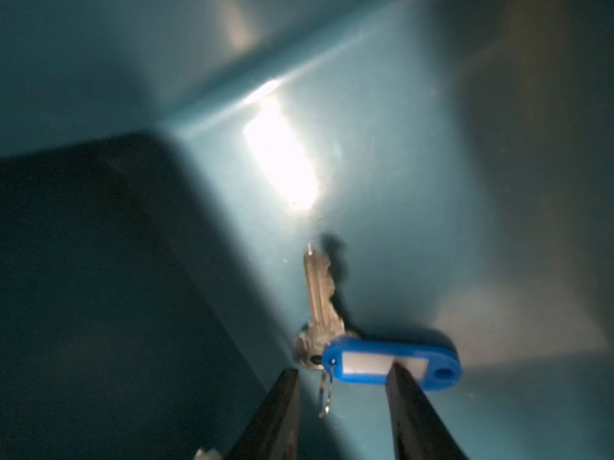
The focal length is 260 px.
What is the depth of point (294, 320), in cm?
9.8
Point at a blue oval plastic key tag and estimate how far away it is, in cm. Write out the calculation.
Pixel: (357, 361)
Opposite edges: (322, 357), (461, 371)
Size in the image = √((461 − 322)² + (371 − 357)²) = 140 px
Real size ≈ 5.3 cm
Depth = focal length × real size / size in the image = 260 × 5.3 / 140 = 9.8 cm
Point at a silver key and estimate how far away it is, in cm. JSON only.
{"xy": [324, 329], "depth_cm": 9.4}
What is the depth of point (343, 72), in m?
0.069
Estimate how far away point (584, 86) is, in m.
0.069
